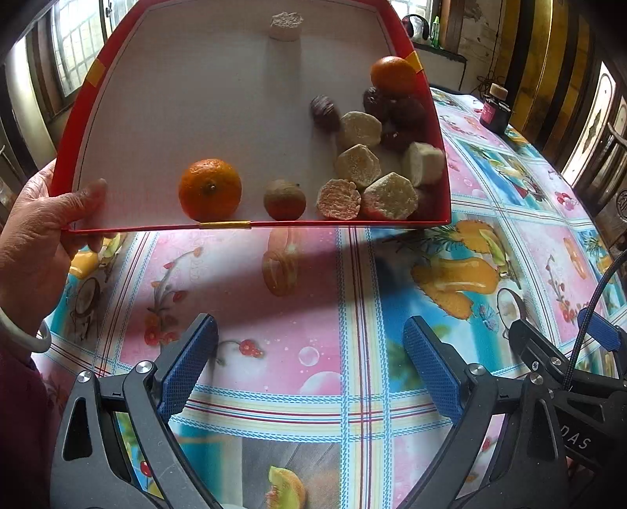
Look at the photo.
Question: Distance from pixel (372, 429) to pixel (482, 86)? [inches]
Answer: 64.2

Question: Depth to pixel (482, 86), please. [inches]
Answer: 34.0

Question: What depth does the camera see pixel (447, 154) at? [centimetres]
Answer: 21.9

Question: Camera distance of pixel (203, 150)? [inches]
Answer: 4.4

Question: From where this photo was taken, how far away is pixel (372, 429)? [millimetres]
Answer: 86

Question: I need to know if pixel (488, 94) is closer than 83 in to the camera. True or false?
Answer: True

